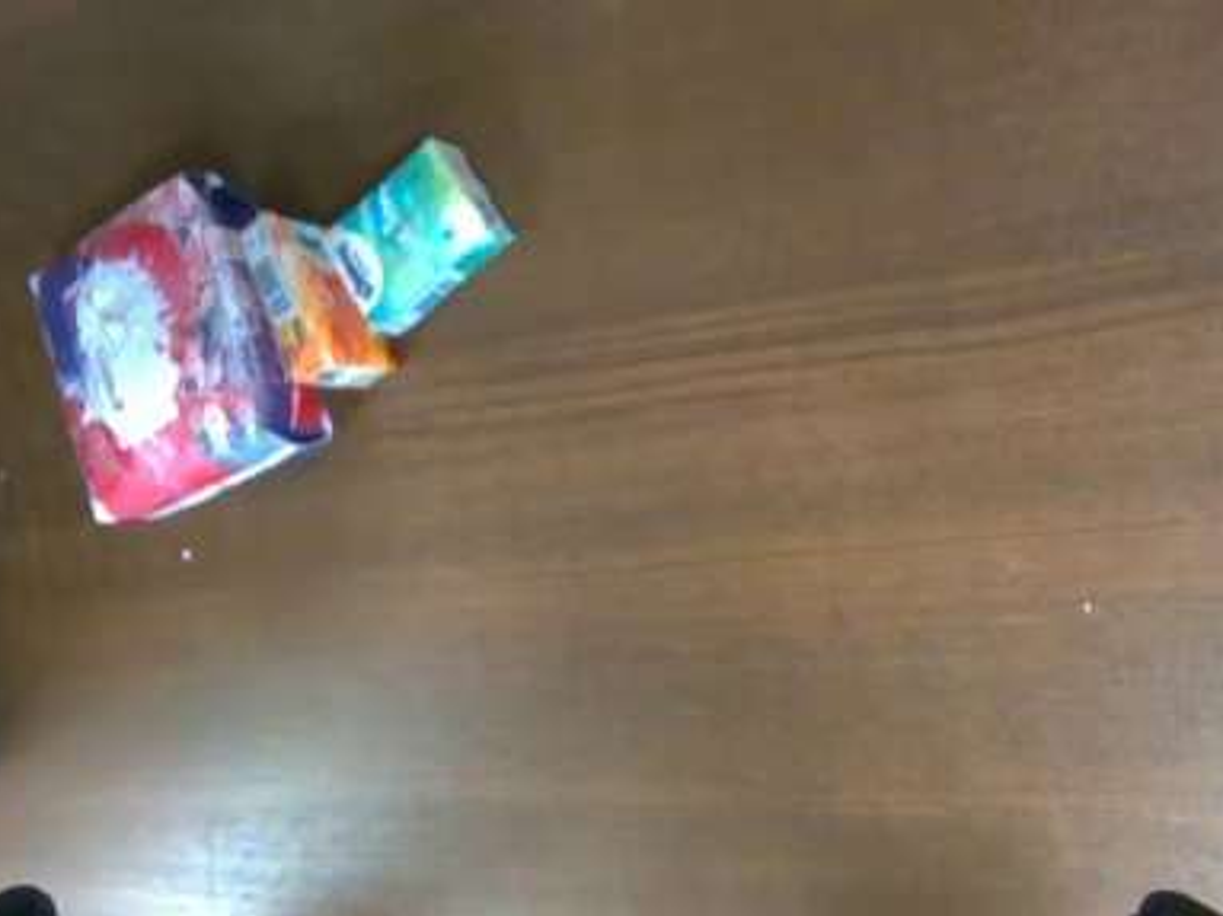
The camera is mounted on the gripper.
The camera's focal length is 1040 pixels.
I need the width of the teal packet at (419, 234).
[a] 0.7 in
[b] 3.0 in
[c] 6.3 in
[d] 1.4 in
[b]

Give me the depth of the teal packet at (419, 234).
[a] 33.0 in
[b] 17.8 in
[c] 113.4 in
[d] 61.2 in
[b]

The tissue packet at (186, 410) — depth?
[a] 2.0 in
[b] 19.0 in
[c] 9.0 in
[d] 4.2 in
[b]

